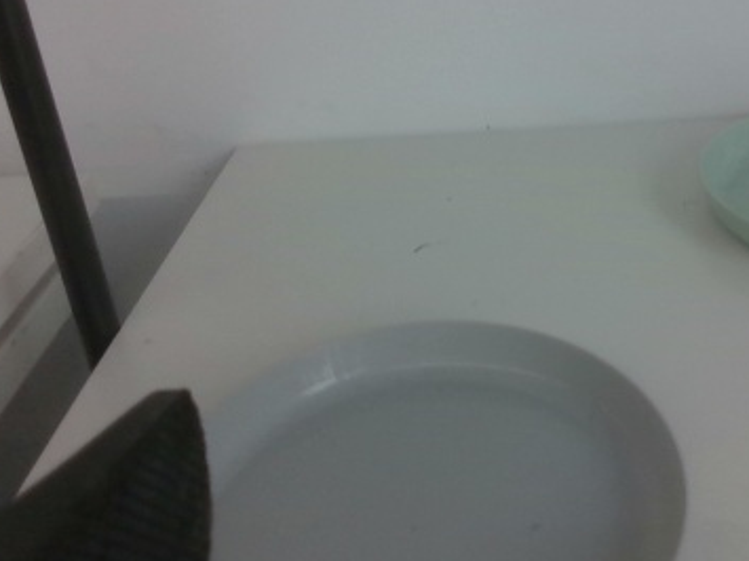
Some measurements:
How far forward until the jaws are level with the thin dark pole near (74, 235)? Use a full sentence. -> To be level with the thin dark pole near (74, 235), the gripper must still advance 33.5 centimeters.
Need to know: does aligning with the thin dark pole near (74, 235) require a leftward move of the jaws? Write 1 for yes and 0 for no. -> 1
